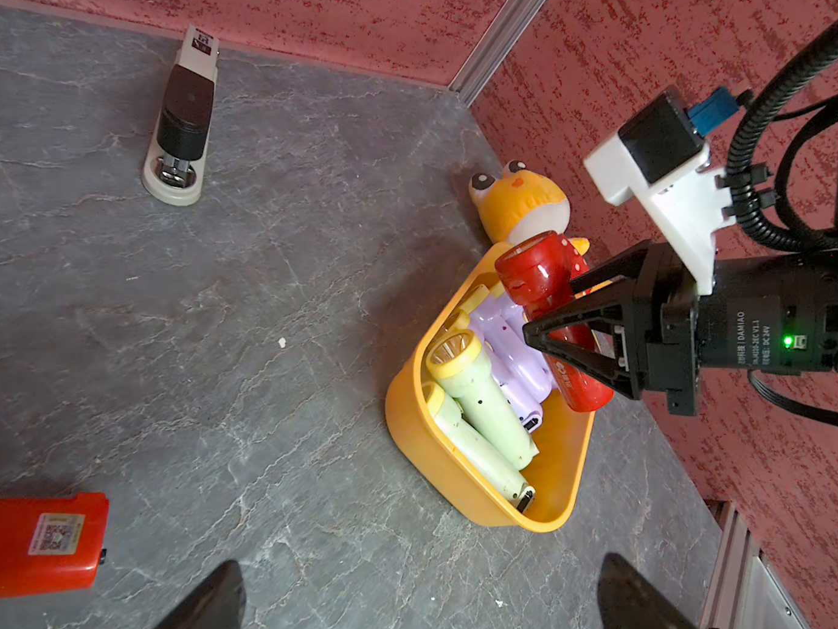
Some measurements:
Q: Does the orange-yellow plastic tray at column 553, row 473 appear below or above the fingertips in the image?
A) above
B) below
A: A)
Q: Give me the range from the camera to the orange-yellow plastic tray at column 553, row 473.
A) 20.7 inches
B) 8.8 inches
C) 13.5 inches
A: C)
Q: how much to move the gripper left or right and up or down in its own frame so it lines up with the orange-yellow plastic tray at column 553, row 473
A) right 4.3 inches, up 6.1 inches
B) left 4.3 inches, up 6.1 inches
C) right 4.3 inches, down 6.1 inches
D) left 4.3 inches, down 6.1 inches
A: C)
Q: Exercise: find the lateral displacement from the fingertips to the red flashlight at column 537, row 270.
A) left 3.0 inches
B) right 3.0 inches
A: B)
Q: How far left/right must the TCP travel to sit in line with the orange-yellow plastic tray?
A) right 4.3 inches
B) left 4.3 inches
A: A)
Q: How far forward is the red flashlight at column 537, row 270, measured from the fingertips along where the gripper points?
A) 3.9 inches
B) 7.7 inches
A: B)
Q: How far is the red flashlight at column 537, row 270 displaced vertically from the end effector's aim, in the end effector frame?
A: up 0.3 inches
